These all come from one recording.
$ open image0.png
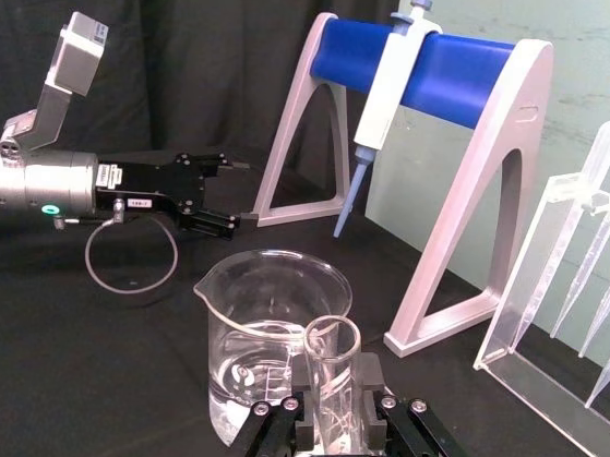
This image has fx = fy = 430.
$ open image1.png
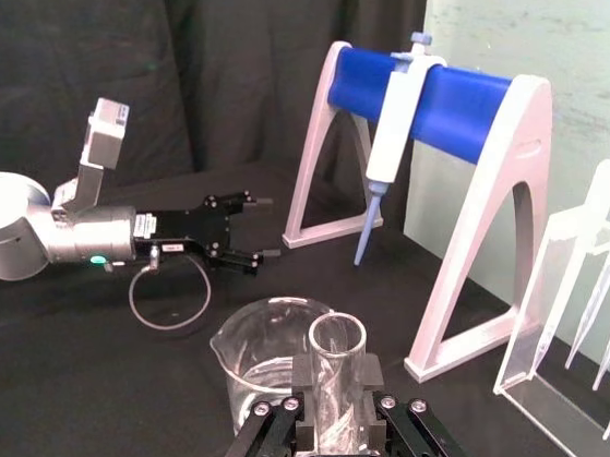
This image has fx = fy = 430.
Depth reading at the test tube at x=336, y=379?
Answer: 13.7 centimetres
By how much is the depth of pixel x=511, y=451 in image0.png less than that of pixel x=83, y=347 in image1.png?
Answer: 12.8 centimetres
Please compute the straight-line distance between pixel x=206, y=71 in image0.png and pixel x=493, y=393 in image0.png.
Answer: 70.6 centimetres
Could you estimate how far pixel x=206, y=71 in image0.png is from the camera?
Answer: 80.3 centimetres
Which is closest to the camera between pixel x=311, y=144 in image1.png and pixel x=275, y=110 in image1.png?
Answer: Pixel x=311, y=144 in image1.png
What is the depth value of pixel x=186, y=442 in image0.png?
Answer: 29.6 centimetres
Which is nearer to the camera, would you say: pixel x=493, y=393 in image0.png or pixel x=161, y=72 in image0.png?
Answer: Pixel x=493, y=393 in image0.png
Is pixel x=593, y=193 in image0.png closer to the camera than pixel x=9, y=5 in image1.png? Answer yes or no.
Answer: Yes
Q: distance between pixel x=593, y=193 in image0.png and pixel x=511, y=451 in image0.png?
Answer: 20.1 centimetres
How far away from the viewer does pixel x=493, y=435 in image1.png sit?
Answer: 36.6 centimetres
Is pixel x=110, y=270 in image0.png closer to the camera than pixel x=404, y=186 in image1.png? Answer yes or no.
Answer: Yes
